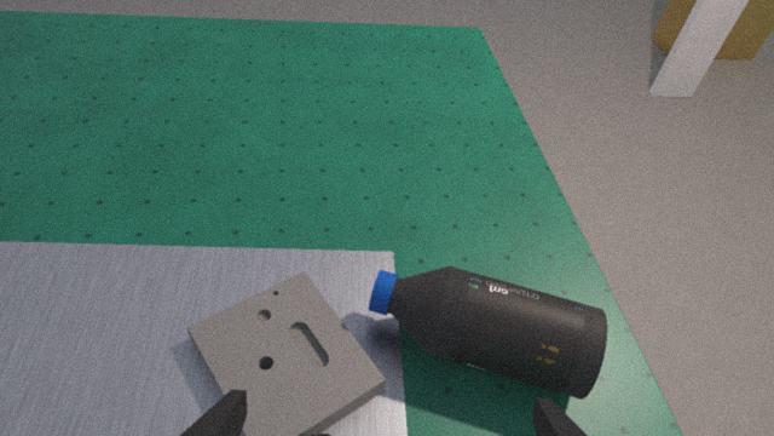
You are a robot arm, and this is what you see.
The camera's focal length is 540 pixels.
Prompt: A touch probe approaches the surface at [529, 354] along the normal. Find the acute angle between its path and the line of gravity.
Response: approx. 57°

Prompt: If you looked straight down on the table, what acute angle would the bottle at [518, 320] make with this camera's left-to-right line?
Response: approx. 16°

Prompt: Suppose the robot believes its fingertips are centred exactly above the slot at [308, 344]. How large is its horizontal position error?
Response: approx. 14 cm

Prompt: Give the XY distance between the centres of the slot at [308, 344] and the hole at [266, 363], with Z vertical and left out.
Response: approx. 3 cm

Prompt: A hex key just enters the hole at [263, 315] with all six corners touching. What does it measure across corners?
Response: approx. 1 cm

